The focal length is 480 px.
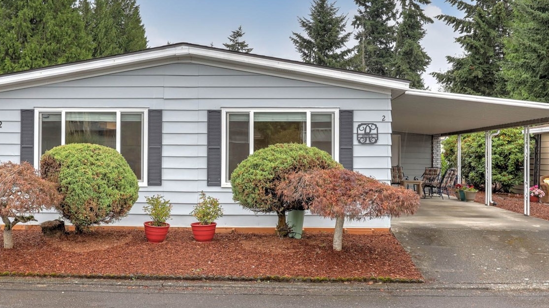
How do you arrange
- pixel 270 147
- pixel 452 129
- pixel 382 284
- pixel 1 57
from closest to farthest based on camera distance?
pixel 382 284
pixel 270 147
pixel 452 129
pixel 1 57

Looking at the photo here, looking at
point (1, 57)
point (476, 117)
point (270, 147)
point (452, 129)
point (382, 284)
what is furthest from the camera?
point (1, 57)

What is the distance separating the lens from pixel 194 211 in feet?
24.3

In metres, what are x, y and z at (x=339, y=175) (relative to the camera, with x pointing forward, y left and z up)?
(5.95, -0.80, -0.27)

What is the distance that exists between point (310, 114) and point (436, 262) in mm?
2971

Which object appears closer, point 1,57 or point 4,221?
point 4,221

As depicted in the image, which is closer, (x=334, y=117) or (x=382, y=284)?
(x=382, y=284)

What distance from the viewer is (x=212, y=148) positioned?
307 inches

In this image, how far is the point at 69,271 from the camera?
5813 mm

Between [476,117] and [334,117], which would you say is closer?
[334,117]

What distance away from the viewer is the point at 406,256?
21.5ft

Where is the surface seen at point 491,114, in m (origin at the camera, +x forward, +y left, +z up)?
(9.67, -4.37, 0.80)

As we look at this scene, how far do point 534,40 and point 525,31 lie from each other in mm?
465

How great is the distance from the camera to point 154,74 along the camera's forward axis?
25.9 ft

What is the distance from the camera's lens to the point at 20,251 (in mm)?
6480

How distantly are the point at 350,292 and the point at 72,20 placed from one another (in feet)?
62.0

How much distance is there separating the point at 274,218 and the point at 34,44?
1560 centimetres

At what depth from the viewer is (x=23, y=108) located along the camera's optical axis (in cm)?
791

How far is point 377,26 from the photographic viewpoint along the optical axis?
31.0 meters

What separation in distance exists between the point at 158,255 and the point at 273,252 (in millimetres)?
1512

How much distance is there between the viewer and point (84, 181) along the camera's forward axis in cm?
626

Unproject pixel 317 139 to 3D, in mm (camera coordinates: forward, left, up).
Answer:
(7833, -694, 238)

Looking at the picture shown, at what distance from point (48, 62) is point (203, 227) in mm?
15422
